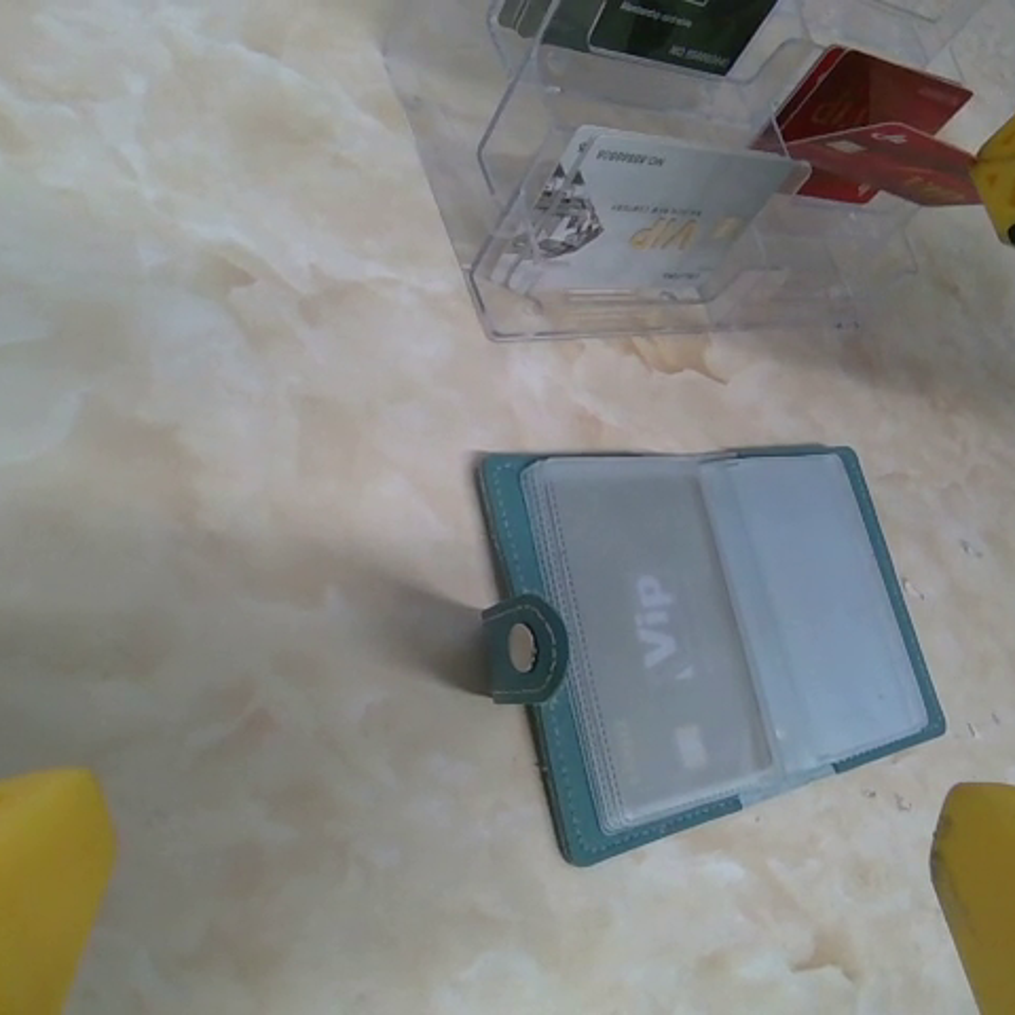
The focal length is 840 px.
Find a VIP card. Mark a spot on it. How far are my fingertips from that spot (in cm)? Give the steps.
Where the fingertips would meet: at (523, 818), depth ≈ 9.4 cm
VIP card: at (671, 658), depth ≈ 22.2 cm
Forward = object depth − fingertip depth = 22.2 − 9.4 = 12.8 cm
Right of the fingertips ≈ 4.0 cm
Down from the fingertips ≈ 0.4 cm
Total distance = √(forward² + right² + down²) = √(12.8² + 4.0² + 0.4²) = 13.4 cm
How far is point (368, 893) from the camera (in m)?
0.17
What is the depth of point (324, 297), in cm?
21.5
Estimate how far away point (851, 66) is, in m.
0.25
